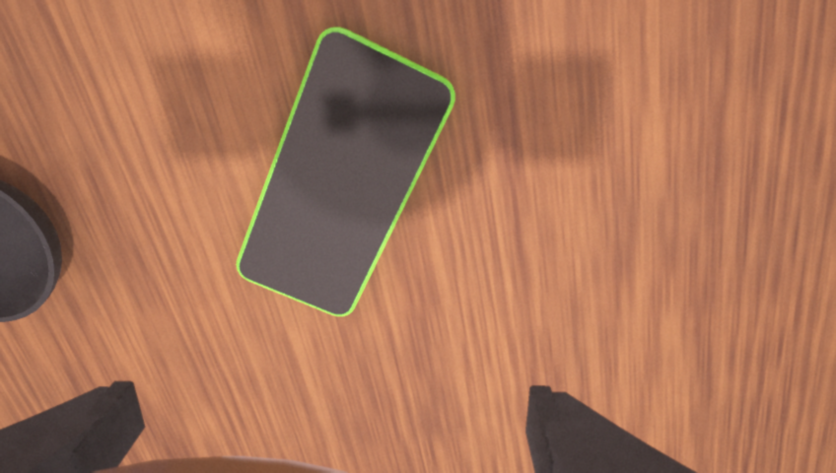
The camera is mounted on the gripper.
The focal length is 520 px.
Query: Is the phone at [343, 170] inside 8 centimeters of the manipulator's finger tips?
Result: No
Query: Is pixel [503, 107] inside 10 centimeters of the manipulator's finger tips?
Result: No
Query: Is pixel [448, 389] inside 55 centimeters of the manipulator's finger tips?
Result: Yes
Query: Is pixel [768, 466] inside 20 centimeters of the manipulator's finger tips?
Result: No
